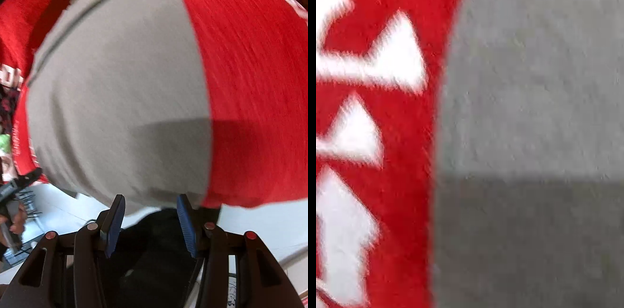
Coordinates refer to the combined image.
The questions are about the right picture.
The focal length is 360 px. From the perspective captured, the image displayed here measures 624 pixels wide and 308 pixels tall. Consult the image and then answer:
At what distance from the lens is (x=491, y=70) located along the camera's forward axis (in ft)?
0.36

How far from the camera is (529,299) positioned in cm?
11.5

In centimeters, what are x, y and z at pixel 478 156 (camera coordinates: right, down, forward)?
(0.3, 0.1, 11.1)

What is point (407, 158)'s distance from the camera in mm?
114

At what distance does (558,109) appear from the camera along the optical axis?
10.6 cm

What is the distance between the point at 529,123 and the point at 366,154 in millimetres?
53

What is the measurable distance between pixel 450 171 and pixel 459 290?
0.04 meters

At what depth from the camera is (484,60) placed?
0.358 ft

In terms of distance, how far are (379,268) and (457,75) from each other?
6.9cm

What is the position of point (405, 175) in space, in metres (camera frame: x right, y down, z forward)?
(-0.020, 0.006, 0.115)

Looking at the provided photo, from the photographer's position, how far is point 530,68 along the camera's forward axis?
106 millimetres

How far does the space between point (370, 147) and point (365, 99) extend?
1.6 cm

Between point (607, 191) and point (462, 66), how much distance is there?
5.9 centimetres

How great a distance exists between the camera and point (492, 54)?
0.356ft

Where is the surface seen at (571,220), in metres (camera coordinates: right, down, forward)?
(0.031, 0.020, 0.108)

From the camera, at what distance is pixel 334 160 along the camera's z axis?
118mm

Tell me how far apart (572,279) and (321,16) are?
0.13m

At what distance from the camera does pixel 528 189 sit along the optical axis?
10.9 centimetres
